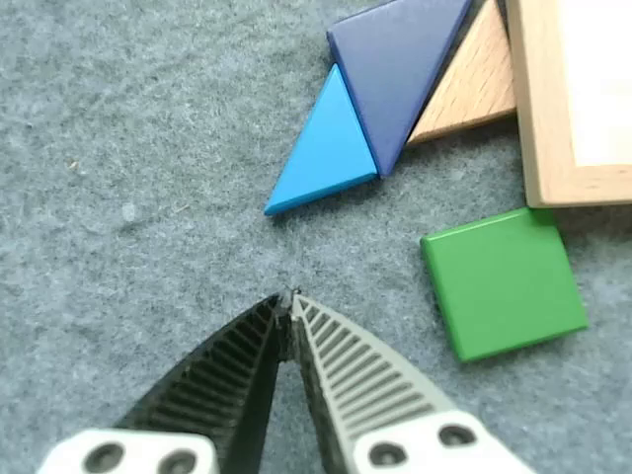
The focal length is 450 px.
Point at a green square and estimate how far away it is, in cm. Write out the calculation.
Position in the image: (503, 281)
Opposite edges: (437, 303), (569, 262)
Size in pixels = sqrt((569 - 437)^2 + (303 - 262)^2) = 138 px
Real size ≈ 3.5 cm
Depth = focal length * real size / size in pixels = 450 * 3.5 / 138 = 11.4 cm
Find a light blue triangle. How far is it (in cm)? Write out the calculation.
Position in the image: (326, 150)
Opposite edges: (298, 138), (374, 174)
Size in pixels = sqrt((374 - 298)^2 + (174 - 138)^2) = 84 px
Real size ≈ 2.4 cm
Depth = focal length * real size / size in pixels = 450 * 2.4 / 84 = 12.9 cm
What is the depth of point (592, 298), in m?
0.12
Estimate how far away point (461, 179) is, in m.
0.13
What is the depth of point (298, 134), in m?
0.14
